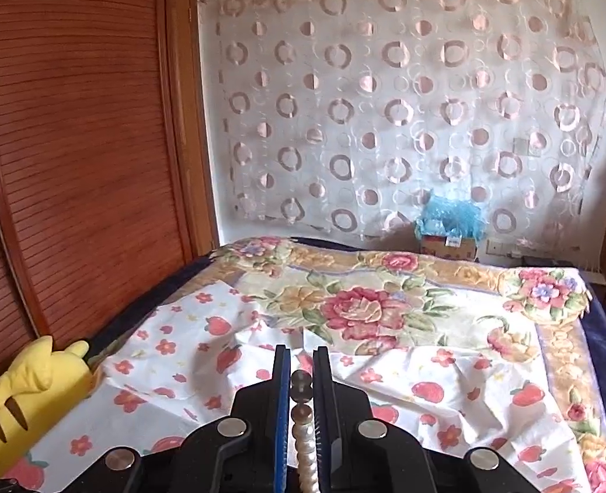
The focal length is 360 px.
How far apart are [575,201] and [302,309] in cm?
161.7

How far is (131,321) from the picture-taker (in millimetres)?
986

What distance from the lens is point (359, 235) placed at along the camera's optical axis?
2.146 m

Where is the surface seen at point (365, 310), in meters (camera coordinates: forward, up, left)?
(1.101, -0.198, -0.194)

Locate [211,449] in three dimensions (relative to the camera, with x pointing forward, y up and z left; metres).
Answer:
(0.068, -0.044, 0.020)

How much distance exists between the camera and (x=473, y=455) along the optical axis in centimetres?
6.3

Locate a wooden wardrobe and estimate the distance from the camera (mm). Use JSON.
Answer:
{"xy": [11, 138], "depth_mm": 646}

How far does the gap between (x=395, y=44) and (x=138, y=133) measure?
1371mm

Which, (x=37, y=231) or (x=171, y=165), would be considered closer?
(x=37, y=231)

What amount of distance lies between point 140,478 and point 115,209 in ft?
3.705

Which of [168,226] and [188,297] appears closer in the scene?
[188,297]

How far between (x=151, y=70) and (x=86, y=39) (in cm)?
30.5

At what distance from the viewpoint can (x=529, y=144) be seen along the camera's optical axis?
61.86 inches

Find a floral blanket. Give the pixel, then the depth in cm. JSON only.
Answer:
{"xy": [391, 308], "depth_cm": 109.9}

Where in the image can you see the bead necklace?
[312,459]

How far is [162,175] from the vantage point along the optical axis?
1226mm

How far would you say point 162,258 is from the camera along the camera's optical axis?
1.262 m

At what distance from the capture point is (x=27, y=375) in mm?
513

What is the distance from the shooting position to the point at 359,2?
161.7 centimetres

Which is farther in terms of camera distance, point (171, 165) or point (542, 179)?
point (542, 179)

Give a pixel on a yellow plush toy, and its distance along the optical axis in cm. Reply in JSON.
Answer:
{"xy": [23, 401], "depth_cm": 50.0}
